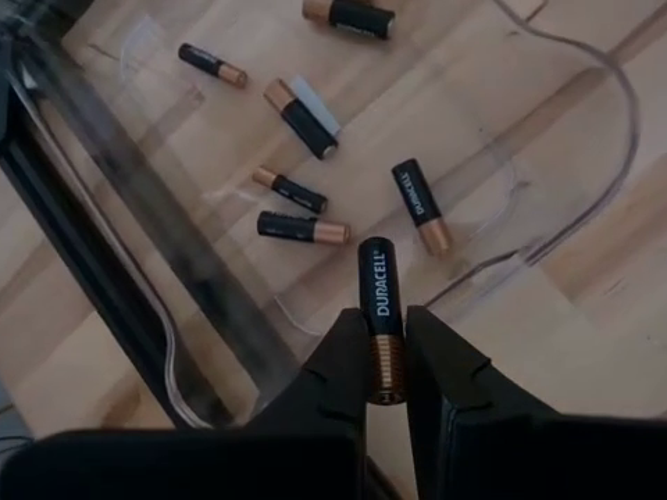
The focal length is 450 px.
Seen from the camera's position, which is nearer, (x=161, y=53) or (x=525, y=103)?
(x=525, y=103)

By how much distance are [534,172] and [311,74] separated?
129 mm

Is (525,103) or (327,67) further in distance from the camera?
(327,67)

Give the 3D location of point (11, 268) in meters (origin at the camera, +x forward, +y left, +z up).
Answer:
(0.294, 0.214, -0.013)

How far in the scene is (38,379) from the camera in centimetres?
28.9

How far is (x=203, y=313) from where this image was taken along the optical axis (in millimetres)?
256

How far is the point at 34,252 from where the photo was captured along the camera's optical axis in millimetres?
290

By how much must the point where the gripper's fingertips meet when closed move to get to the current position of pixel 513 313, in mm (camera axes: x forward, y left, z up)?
(115, -81, -12)

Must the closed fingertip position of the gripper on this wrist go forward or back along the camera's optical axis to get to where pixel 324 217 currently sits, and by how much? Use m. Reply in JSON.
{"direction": "forward", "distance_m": 0.137}

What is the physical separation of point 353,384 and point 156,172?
0.789 feet

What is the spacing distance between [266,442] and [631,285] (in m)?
0.230

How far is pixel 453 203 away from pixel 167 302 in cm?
17.2

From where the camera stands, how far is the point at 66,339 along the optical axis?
0.284 metres

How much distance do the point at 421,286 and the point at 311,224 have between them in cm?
6.6

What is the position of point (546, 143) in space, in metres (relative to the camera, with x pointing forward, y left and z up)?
(0.222, -0.105, 0.052)

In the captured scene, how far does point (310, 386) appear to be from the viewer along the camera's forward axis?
0.223 feet

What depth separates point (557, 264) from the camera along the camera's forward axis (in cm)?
22.0

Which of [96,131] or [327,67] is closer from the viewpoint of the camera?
[327,67]

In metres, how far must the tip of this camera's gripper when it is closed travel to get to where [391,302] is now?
0.012

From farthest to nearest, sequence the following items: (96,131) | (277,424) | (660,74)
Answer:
1. (96,131)
2. (660,74)
3. (277,424)

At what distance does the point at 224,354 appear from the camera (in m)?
0.259

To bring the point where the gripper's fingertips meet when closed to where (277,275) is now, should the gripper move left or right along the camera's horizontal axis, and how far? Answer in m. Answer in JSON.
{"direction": "left", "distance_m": 0.040}

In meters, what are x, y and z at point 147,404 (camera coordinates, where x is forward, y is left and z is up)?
(0.271, 0.113, -0.095)

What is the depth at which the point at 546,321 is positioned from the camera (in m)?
0.221

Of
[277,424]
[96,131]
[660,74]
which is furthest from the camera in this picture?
[96,131]

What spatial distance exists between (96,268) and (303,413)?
0.237 metres

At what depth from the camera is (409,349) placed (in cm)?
8.3
